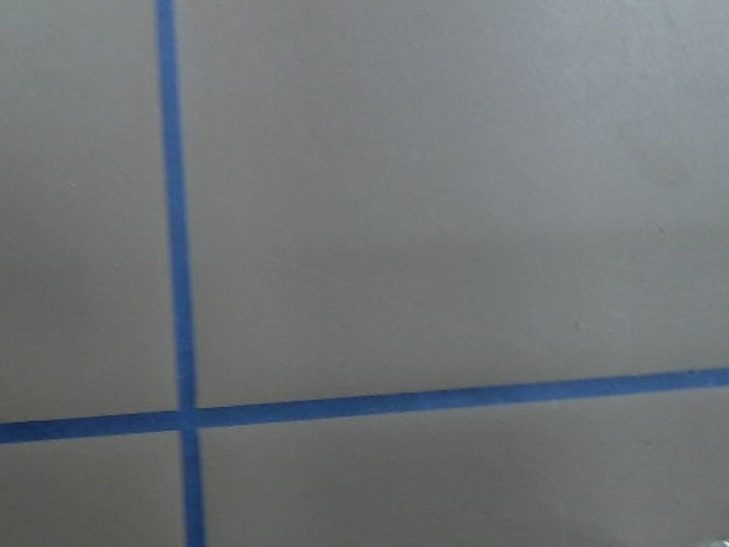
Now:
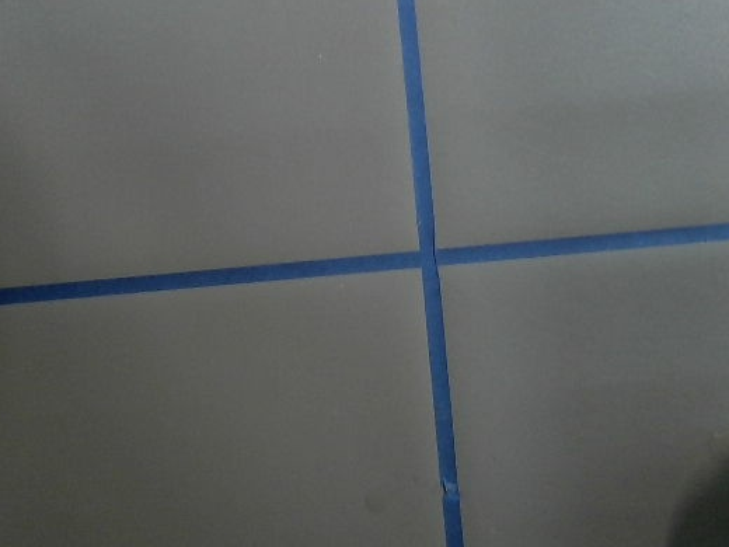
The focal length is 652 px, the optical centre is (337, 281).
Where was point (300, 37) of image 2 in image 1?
[51, 163]
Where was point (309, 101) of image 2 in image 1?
[56, 235]
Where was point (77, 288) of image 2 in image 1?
out of view
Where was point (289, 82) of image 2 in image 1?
[34, 212]
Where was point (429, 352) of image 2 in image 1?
[183, 531]
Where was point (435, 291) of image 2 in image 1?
[192, 457]
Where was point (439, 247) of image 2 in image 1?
[199, 406]
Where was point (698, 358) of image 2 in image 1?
[489, 536]
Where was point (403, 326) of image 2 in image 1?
[152, 499]
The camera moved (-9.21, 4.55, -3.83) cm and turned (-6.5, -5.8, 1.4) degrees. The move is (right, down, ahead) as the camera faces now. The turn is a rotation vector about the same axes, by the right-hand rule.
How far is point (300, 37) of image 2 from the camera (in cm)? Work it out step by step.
Match in image 1: (51, 163)
Lens distortion: small
With the camera's turn undone = (51, 163) rotated by (6.5, 5.8, -1.4) degrees = (117, 97)
Parallax in x = 117 - 300 = -183 px
Pixels from centre = 117 - 337 = -220 px
Depth = (focal length * move right - pixels from centre * move ahead) / parallax = (652 * (-9.21) - (-220) * (-3.83)) / (-183) = (-6004.92 - 842.6) / (-183) = -6847.52 / (-183) = 37.4 cm
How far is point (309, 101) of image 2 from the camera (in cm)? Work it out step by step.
Match in image 1: (56, 235)
Lens distortion: small
With the camera's turn undone = (56, 235) rotated by (6.5, 5.8, -1.4) degrees = (126, 169)
Parallax in x = 126 - 309 = -183 px
Pixels from centre = 126 - 337 = -211 px
Depth = (focal length * move right - pixels from centre * move ahead) / parallax = (652 * (-9.21) - (-211) * (-3.83)) / (-183) = (-6004.92 - 808.13) / (-183) = -6813.05 / (-183) = 37.2 cm
